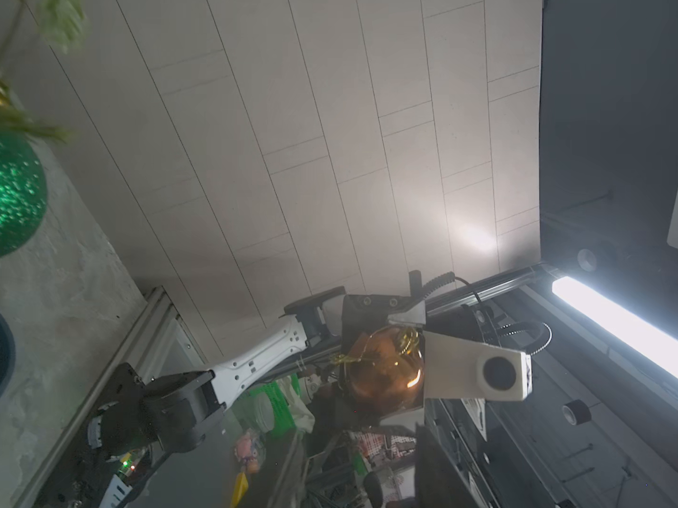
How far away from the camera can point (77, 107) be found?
55.6cm

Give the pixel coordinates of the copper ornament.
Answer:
(383, 377)

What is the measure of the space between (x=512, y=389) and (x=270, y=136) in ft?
1.865

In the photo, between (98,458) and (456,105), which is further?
(456,105)

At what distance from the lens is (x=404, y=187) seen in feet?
2.343

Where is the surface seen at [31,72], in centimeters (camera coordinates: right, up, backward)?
(-47.3, 26.5, -52.9)

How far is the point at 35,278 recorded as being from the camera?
1.391 ft

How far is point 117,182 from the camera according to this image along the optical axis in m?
0.611

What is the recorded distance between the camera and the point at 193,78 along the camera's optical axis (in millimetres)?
568

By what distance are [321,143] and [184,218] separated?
308 millimetres

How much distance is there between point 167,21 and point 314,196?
357 mm

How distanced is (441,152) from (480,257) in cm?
29.9

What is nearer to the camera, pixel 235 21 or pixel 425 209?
pixel 235 21

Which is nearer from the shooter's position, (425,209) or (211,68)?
(211,68)

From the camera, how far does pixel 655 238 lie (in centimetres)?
193.6

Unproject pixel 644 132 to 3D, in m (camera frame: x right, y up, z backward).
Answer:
(1.887, 0.705, -1.830)

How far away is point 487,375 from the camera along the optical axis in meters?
0.224

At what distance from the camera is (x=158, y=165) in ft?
2.009
